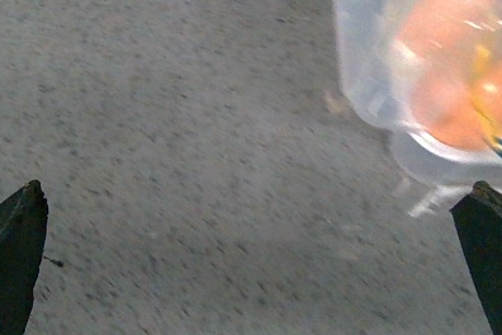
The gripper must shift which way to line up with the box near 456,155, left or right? right
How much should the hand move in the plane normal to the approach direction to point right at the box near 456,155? 96 mm right, then 57 mm down
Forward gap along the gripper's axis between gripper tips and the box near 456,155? approximately 91 mm
